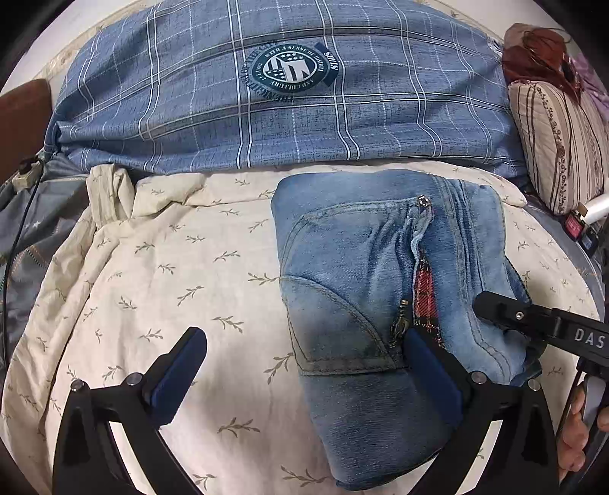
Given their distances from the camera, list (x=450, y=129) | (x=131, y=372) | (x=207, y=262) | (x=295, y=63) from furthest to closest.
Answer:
(x=450, y=129), (x=295, y=63), (x=207, y=262), (x=131, y=372)

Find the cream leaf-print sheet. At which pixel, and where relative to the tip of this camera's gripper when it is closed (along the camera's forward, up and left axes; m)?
(171,274), offset (0.074, 0.022, 0.129)

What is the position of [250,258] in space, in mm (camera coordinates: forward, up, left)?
(212, 3, 48)

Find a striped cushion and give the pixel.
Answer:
(560, 145)

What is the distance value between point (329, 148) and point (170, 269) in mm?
261

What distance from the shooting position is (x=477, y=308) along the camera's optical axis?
12.3cm

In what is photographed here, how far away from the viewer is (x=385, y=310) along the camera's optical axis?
0.12 meters

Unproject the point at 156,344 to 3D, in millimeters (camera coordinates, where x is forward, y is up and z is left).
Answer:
(151, -66, 117)

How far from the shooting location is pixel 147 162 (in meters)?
0.28

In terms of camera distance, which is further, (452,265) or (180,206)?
(180,206)

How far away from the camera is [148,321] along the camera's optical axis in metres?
0.17

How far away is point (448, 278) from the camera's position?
0.429ft

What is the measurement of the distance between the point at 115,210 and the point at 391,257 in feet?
1.17

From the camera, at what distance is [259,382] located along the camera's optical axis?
5.27 inches

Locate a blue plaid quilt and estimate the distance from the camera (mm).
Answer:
[289,107], 309 mm

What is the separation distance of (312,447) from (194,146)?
39.5 cm

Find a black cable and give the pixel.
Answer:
(23, 229)

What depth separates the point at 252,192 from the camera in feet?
0.96

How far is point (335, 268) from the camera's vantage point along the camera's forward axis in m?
0.13

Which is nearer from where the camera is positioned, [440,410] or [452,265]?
[440,410]

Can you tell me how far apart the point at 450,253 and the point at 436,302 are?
1.68 inches
